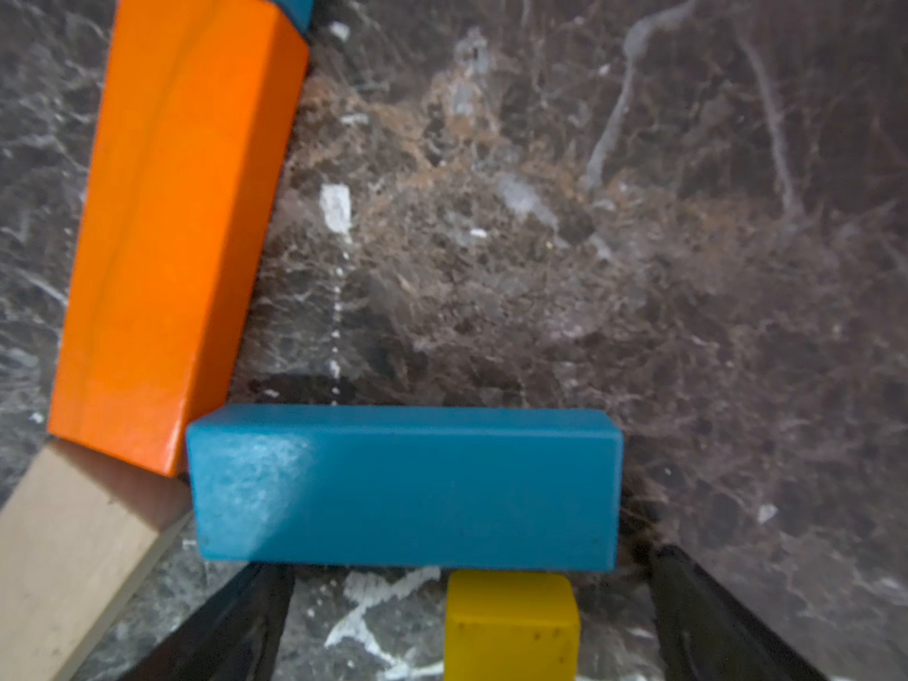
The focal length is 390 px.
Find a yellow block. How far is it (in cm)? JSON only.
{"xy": [514, 622], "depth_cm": 8.5}
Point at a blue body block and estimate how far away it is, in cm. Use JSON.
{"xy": [317, 485], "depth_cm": 7.8}
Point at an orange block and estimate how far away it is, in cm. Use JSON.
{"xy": [209, 61], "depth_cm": 7.0}
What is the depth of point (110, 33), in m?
0.08
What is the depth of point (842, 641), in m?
0.10
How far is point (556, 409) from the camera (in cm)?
9.2
